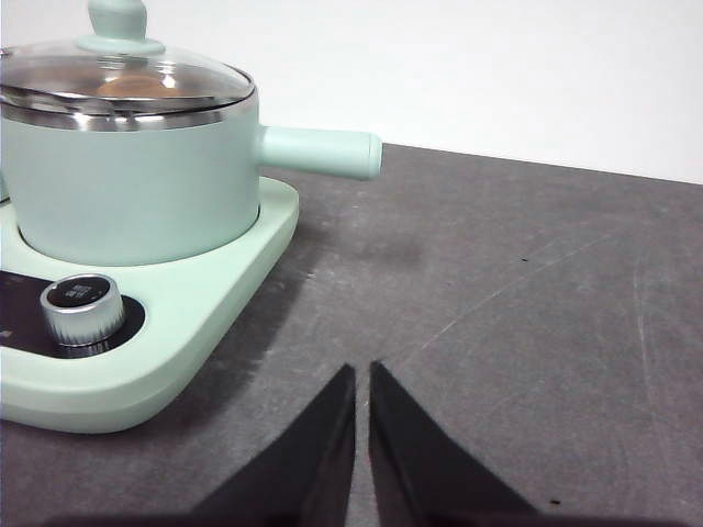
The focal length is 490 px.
| camera distance the surface at (x=678, y=313) minus the surface at (x=23, y=93) | 15.2cm. |
| range to the surface at (x=497, y=467) | 25.8cm. |
| distance from camera to the surface at (x=246, y=403) | 27.9cm. |
| farther item, the surface at (x=3, y=272) vs the surface at (x=494, y=145) | The surface at (x=494, y=145). |
| viewer distance to the surface at (x=514, y=391) | 30.5cm. |
